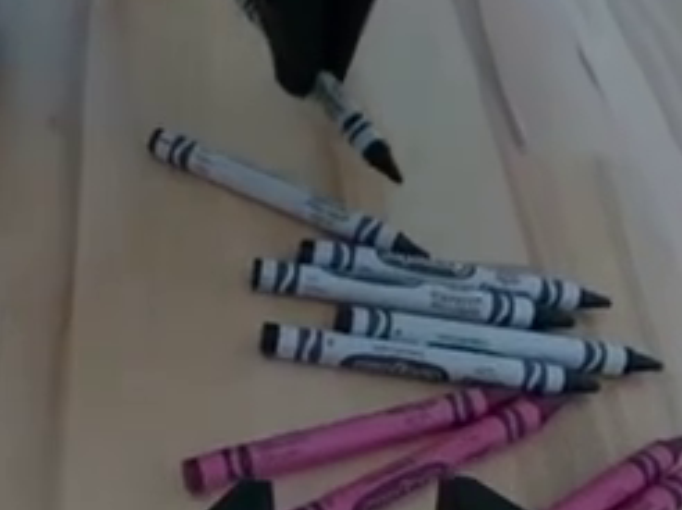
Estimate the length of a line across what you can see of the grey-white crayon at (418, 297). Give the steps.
Real span ≈ 9.1 cm
Edges: (250, 274), (569, 318)
Apparent span = √((569 - 250)² + (318 - 274)²) = 322 px
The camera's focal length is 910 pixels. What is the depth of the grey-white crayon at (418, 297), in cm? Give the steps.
Distance from the camera = focal length × real span / apparent span = 910 × 9.1 / 322 = 25.7 cm
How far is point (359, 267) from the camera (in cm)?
25.4
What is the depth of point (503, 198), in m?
0.288
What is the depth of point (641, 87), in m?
0.336
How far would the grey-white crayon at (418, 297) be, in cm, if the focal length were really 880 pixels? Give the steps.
Distance from the camera = focal length × real span / apparent span = 880 × 9.1 / 322 = 24.9 cm
